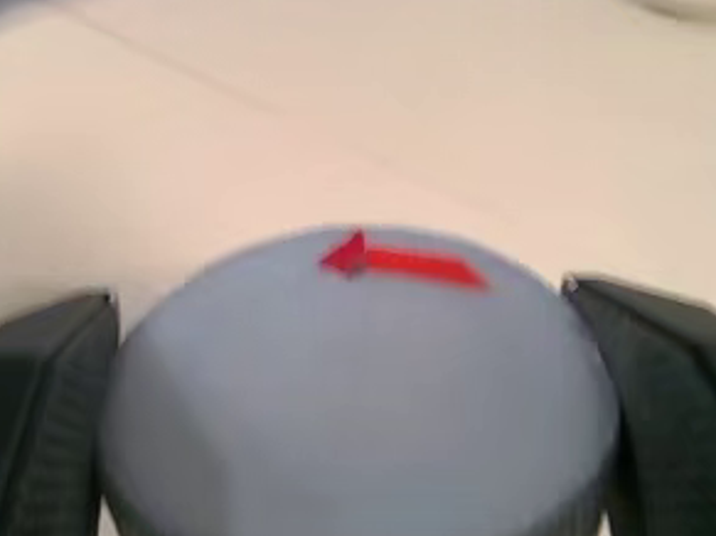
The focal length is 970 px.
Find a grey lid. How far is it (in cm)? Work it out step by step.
Location: (355, 426)
Edge pixels: (99, 443), (616, 443)
Apparent size = 616 - 99 = 517 px
Physical size: about 4.5 cm
Distance = focal length * physical size / apparent size = 970 * 4.5 / 517 = 8.4 cm
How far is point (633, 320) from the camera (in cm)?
8.5
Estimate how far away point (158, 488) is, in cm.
8.1
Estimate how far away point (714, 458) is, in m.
0.068
